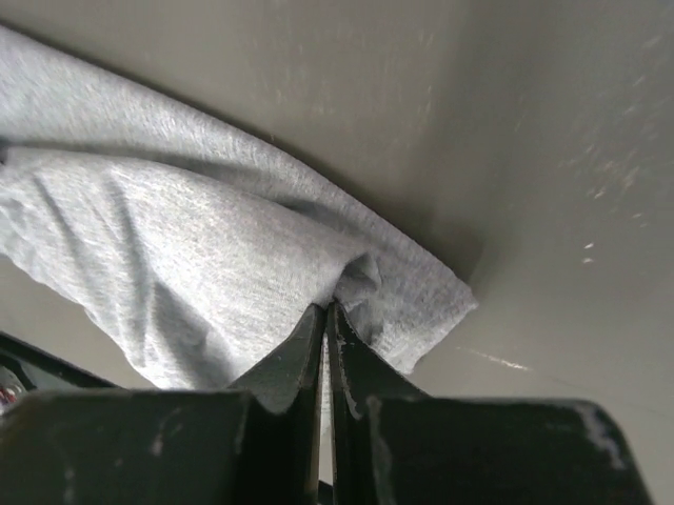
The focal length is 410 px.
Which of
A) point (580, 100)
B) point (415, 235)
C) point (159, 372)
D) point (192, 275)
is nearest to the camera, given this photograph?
point (580, 100)

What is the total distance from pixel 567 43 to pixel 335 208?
3.22 inches

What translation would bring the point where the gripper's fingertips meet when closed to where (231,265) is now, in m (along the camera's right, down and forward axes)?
(-0.038, -0.016, 0.016)

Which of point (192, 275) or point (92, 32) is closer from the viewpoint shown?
point (92, 32)

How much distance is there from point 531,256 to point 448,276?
27 mm

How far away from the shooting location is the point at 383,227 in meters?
0.143

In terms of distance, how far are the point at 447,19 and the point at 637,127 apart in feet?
0.178

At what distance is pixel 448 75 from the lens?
4.34 inches

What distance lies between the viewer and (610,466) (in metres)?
0.031

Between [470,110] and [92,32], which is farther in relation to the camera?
[92,32]

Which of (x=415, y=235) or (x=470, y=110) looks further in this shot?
(x=415, y=235)

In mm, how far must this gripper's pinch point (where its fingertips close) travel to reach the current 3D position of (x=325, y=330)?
29

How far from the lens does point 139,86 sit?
0.153m

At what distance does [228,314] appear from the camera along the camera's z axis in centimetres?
18.0

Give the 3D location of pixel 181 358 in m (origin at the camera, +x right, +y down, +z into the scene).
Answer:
(-0.077, 0.051, 0.205)

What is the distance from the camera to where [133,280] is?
0.654 ft

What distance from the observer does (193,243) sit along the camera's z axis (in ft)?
0.556

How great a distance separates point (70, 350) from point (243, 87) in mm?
320

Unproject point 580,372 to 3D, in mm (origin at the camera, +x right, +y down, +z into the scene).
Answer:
(90, 43, 151)

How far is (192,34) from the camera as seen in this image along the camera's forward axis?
13.3 centimetres

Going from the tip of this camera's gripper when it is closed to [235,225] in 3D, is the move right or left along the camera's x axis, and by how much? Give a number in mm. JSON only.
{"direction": "left", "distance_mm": 35}

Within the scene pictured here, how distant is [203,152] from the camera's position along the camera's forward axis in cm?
15.5

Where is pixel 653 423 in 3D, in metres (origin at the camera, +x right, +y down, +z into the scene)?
(0.117, 0.062, 0.151)

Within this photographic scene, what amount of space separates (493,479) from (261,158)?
133 mm

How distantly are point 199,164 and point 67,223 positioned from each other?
0.283ft

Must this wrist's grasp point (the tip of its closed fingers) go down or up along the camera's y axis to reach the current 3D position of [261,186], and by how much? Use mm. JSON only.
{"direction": "up", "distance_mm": 46}

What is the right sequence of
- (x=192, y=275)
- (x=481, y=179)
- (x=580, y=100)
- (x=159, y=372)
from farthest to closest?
(x=159, y=372) > (x=192, y=275) > (x=481, y=179) > (x=580, y=100)
